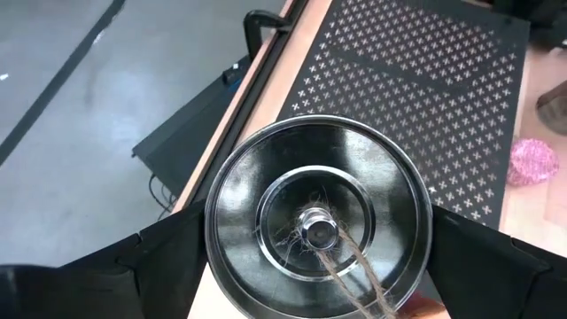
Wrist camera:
Q1. What's the depth of the spot at (133, 50) in this frame? (Unit: m) Return JSON.
A1. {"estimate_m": 1.474}

Q2. Which one is farther, camera-wise: the spot at (272, 239) or the spot at (400, 105)? Return JSON.
A2. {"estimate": "spot at (400, 105)"}

Q3. Of the spot at (17, 205) and the spot at (509, 247), which lies nearer to the camera? Return JSON.
A3. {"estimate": "spot at (509, 247)"}

Q4. What's the distance to the spot at (202, 241) from the camera position? (Unit: m) Return JSON.
A4. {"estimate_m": 0.093}

Q5. Check: the spot at (261, 113) nearer than 0.7 metres to camera? Return JSON.
A5. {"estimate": true}

Q6. Tell me the distance between the spot at (509, 247) and the spot at (272, 239). (Unit: m) Return JSON.
A6. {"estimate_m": 0.067}

